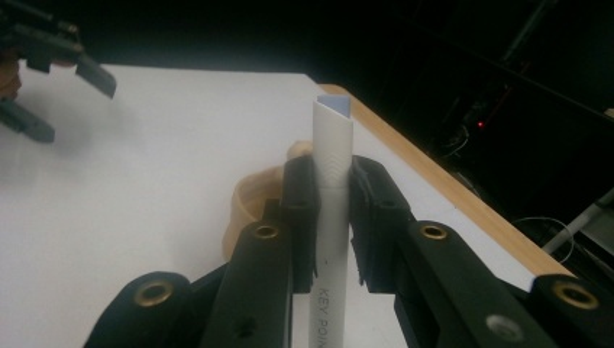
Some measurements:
Looking at this photo, what's the depth of the spot at [94, 277] (millimetres)?

216mm.

How much is the distance from the spot at [601, 115] to the spot at [597, 42] (millimetres)?

760mm.

camera to the spot at [485, 180] distance pls
(in millimetres)

1731mm.

What's the depth of the spot at [597, 42] in this frame (millimetres)?

1290mm.

distance camera the spot at [304, 263]
(in millimetres)

77mm.

I'd like the distance from the camera to the spot at [601, 231]. (in millimetres)

1283mm.

